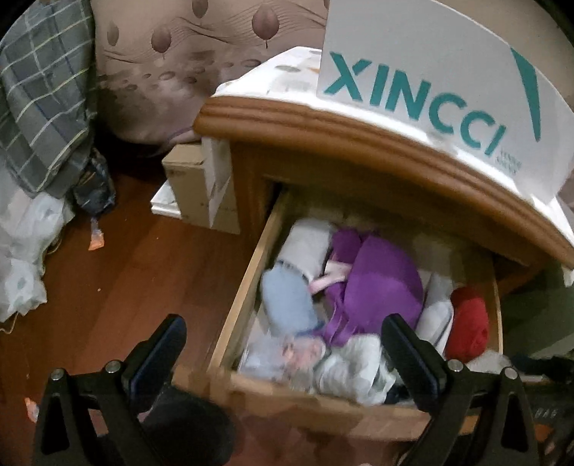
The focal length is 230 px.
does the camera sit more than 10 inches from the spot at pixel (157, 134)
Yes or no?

Yes.

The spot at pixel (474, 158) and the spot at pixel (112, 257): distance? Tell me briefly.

Looks like 34.5 inches.

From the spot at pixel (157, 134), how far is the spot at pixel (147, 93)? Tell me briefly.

About 5.8 inches apart.

